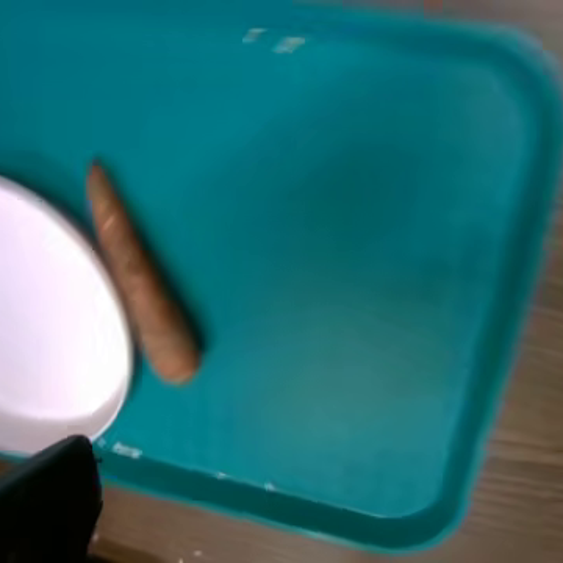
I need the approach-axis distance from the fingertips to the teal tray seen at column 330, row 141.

About 18.7 cm, forward only.

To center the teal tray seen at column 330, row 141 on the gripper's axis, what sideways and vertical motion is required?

Go 0.5 cm left and 2.9 cm up.

